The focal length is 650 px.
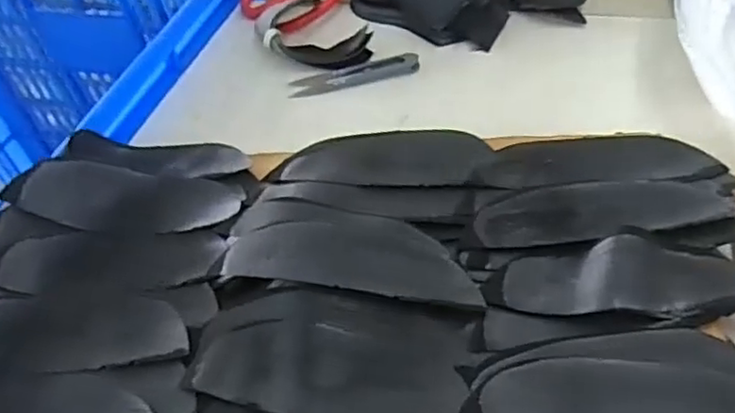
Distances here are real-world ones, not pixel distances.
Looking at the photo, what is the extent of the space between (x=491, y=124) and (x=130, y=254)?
0.24 metres

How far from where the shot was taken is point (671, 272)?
0.32 metres

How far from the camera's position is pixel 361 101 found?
48.0cm

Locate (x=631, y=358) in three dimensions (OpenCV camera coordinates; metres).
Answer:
(0.127, 0.073, 0.303)

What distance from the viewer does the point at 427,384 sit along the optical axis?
1.009ft

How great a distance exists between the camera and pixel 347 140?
453mm

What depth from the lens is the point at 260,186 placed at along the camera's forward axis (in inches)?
16.69

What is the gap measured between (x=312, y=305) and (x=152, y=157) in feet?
0.62

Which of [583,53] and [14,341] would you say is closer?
[14,341]

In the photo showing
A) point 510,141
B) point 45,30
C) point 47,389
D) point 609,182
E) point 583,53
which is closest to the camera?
point 47,389

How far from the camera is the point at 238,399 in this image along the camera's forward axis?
321 millimetres

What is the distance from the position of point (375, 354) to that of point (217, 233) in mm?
130

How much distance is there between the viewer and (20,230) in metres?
0.41

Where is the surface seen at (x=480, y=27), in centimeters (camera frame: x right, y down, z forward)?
(9.2, -14.4, 51.0)

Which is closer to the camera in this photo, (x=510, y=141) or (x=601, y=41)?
(x=510, y=141)

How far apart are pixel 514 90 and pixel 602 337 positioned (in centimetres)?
21.4

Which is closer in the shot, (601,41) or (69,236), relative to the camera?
(69,236)

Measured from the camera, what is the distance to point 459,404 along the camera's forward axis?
0.972ft

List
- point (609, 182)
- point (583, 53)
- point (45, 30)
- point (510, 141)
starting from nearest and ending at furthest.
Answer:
point (609, 182), point (510, 141), point (583, 53), point (45, 30)

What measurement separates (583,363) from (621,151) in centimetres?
15.2

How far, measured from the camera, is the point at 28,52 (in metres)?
0.86

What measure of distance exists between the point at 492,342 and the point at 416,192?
0.364ft

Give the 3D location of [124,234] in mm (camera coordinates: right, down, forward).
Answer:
(-147, 16, 407)
